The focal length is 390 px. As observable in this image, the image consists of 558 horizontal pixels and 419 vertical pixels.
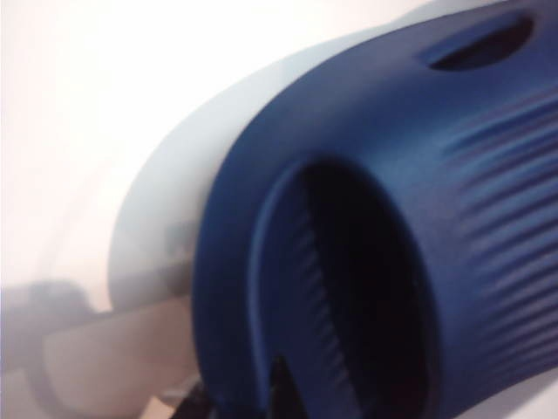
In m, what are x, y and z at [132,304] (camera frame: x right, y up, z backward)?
(-0.050, -0.030, -0.129)

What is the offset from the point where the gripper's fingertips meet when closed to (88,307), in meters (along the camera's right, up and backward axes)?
(-0.052, 0.008, -0.028)

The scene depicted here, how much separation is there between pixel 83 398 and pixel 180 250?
56 mm

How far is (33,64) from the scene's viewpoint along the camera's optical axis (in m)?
0.10

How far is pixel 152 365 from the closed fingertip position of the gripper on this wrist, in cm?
5.6

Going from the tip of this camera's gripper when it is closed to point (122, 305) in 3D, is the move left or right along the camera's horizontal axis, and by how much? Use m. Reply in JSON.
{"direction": "left", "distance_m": 0.043}

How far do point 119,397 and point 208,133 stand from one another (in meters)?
0.09

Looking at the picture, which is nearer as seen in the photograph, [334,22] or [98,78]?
[98,78]

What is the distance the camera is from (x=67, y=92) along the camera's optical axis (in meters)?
0.11

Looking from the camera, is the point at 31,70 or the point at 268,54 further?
the point at 268,54

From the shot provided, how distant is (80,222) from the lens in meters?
0.12

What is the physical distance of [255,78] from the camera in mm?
132

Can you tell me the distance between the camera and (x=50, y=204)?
0.11m

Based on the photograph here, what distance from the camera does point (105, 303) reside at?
0.410 feet

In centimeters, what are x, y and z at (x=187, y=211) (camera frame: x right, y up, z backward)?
(-3.3, 0.0, -13.0)

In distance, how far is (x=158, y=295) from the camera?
131mm

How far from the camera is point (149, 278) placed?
0.13 meters

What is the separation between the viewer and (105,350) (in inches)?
5.03

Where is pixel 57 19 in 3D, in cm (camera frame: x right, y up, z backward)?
(-6.1, 5.1, -10.5)

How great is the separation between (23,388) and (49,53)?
0.10m

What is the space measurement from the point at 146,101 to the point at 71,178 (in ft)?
0.10

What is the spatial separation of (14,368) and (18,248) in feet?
0.12

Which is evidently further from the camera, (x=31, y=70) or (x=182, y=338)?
(x=182, y=338)

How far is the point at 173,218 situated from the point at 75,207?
1.11 inches
